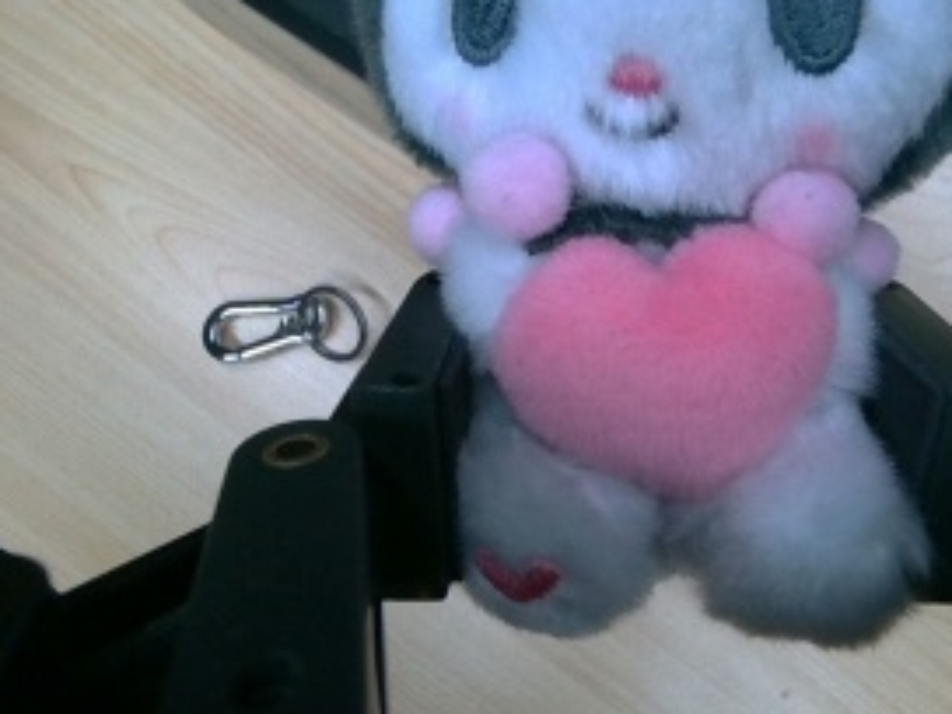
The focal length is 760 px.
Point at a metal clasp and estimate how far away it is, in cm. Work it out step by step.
Location: (306, 313)
Edges: (204, 327), (365, 322)
Size in pixels = sqrt((365 - 204)^2 + (327 - 322)^2) = 161 px
Real size ≈ 6.1 cm
Depth = focal length * real size / size in pixels = 760 * 6.1 / 161 = 28.8 cm
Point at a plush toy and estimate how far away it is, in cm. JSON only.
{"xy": [649, 236], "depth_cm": 7.8}
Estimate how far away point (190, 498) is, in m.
0.289
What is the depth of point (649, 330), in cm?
7.3
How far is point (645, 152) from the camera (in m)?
0.075
